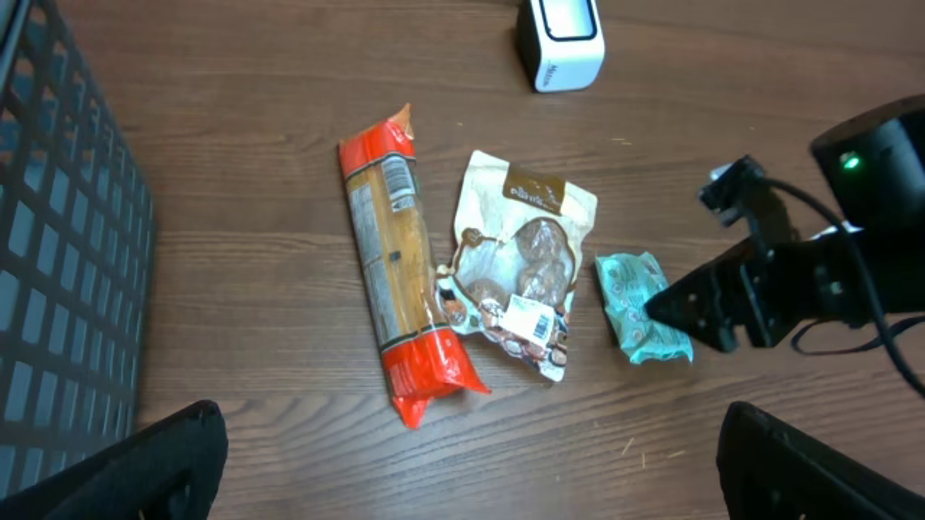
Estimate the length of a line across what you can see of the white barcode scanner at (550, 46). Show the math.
True size ~ 11.0 cm
Edge pixels: (518, 46), (604, 46)
Size in the image = 604 - 518 = 86 px
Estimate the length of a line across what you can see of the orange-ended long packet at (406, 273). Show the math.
True size ~ 26.9 cm
Edge pixels: (366, 130), (441, 396)
Size in the image = sqrt((441 - 366)**2 + (396 - 130)**2) = 276 px
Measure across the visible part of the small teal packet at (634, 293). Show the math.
True size ~ 11.3 cm
Edge pixels: (619, 255), (661, 359)
Size in the image = sqrt((661 - 619)**2 + (359 - 255)**2) = 112 px
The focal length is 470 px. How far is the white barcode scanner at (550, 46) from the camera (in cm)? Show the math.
Distance from the camera = focal length * true size / size in the image = 470 * 11.0 / 86 = 60.1 cm
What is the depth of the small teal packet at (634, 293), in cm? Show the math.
Distance from the camera = focal length * true size / size in the image = 470 * 11.3 / 112 = 47.4 cm
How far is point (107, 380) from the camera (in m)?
0.30
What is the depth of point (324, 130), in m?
0.52
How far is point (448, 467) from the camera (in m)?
0.41
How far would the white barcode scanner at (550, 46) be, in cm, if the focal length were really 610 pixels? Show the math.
Distance from the camera = focal length * true size / size in the image = 610 * 11.0 / 86 = 78.0 cm
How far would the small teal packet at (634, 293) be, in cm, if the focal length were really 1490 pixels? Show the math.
Distance from the camera = focal length * true size / size in the image = 1490 * 11.3 / 112 = 150.3 cm
